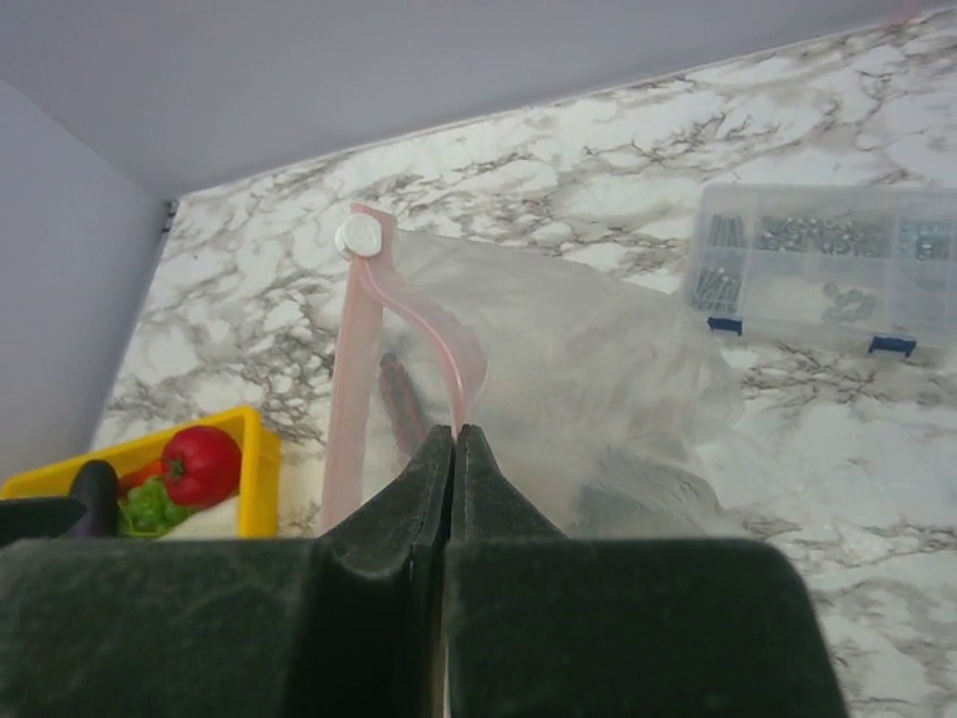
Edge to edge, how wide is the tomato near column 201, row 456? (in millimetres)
69 millimetres.
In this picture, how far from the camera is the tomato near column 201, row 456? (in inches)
22.4 inches.
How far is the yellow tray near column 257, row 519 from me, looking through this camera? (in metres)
0.563 metres.
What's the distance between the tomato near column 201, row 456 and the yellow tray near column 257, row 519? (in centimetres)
8.3 centimetres.
